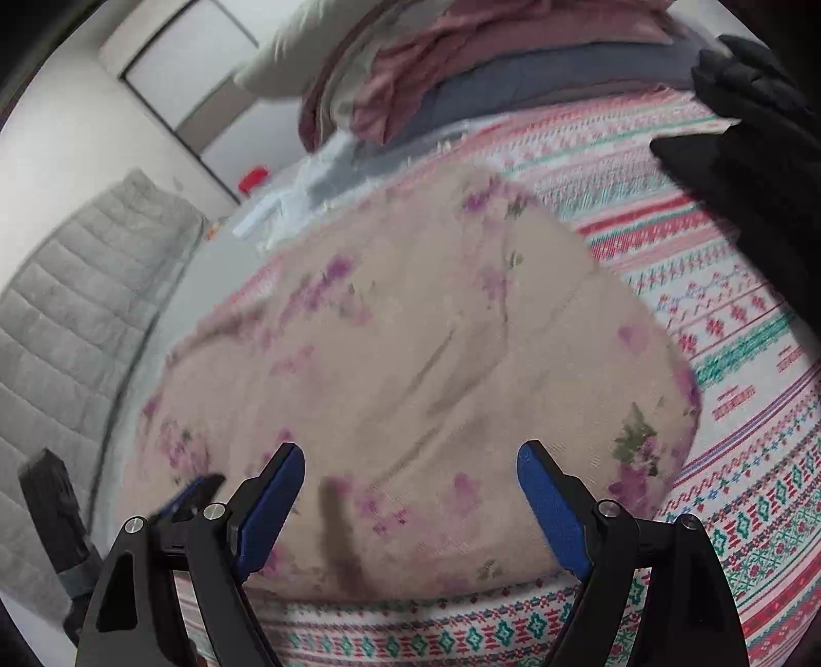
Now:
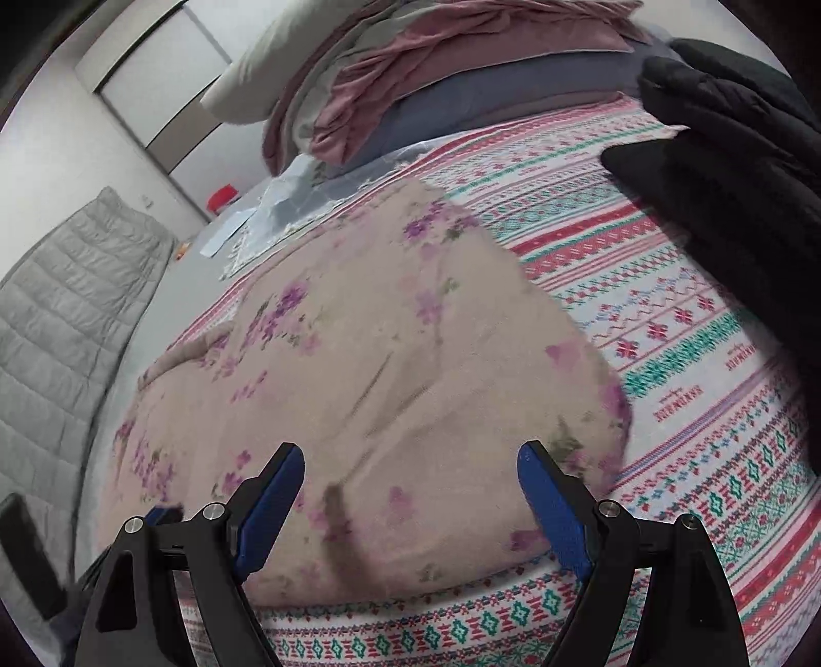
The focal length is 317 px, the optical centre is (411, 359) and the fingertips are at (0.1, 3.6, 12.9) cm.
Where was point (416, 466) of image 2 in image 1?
[483, 450]
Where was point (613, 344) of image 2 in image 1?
[675, 336]
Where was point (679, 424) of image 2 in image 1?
[734, 423]
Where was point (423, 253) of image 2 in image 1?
[484, 228]
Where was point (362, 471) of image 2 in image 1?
[421, 453]
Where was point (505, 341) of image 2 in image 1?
[575, 321]
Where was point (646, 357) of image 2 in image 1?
[705, 353]
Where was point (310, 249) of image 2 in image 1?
[356, 222]
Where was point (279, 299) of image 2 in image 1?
[325, 271]
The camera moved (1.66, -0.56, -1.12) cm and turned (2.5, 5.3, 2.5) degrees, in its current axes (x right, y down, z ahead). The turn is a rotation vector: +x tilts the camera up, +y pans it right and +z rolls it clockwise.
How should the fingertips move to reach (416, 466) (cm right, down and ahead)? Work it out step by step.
In image 1: (483, 450)
Lens distortion: small
Corrected for the turn = (483, 450) rotated by (-2.5, -5.3, -2.5) degrees = (458, 461)
Shift in x = 458 − 416 = 42 px
Pixels from centre = 458 − 411 = 47 px
Depth = (focal length × move right − pixels from centre × move ahead) / shift = (317 × 1.66 − 47 × (-1.12)) / 42 = (526.22 − (-52.64)) / 42 = 578.86 / 42 = 13.8 cm
Right of the camera ≈ 0.2 cm
Down from the camera ≈ 4.9 cm
From the fingertips = (right, down, depth) − fingertips = (0.2, 4.9, 13.8) − (0.1, 3.6, 12.9) = (0.1, 1.3, 0.9) cm
Between the fingers? maybe
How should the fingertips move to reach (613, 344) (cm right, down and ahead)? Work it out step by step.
In image 1: (675, 336)
Lens distortion: too large to triangulate
Estimated depth ≈ 18.0 cm
Right of the camera ≈ 13.4 cm
Down from the camera ≈ -1.0 cm
From the fingertips = (right, down, depth) − fingertips = (13.4, -1.0, 18.0) − (0.1, 3.6, 12.9) = (13.3, -4.6, 5.1) cm
Between the fingers? no
